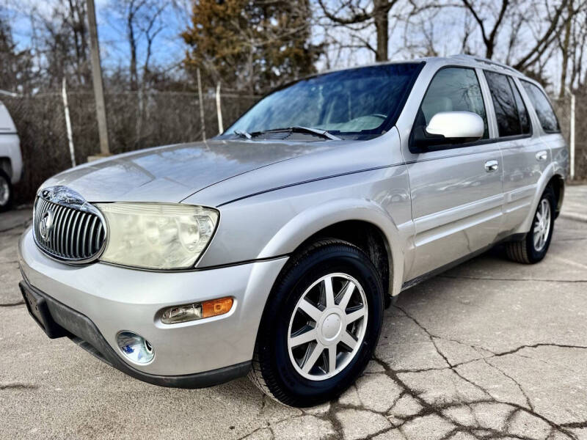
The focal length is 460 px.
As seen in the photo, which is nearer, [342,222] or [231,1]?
[342,222]

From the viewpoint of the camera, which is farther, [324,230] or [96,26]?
[96,26]

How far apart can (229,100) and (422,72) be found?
8410 mm

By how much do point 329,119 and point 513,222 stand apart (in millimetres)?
1766

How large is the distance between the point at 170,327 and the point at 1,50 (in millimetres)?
15363

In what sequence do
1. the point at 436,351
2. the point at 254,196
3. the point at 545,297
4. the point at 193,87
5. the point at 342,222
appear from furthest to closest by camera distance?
the point at 193,87, the point at 545,297, the point at 436,351, the point at 342,222, the point at 254,196

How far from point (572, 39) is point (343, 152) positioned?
1789 cm

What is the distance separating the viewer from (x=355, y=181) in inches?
85.6

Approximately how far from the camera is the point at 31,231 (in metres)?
2.44

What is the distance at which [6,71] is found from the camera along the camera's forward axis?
12.7 m

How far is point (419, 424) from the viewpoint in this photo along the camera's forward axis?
78.1 inches

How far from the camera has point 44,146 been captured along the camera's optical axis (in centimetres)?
858

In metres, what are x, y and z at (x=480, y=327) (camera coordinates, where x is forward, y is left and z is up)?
(2.94, -1.19, -0.68)

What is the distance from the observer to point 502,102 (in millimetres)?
3518

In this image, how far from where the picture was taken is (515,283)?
3746 mm

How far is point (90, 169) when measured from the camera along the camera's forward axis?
244 cm

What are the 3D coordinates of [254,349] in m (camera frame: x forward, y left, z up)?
(1.86, 0.16, -0.52)

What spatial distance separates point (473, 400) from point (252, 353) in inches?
43.1

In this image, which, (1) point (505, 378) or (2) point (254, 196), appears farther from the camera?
(1) point (505, 378)

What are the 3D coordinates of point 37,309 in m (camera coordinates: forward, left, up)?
(2.07, 1.15, -0.40)

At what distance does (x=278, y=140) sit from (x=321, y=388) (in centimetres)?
136

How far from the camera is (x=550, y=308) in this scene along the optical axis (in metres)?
3.23

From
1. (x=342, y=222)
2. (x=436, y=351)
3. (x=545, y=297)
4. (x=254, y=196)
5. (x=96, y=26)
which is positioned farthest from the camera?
(x=96, y=26)
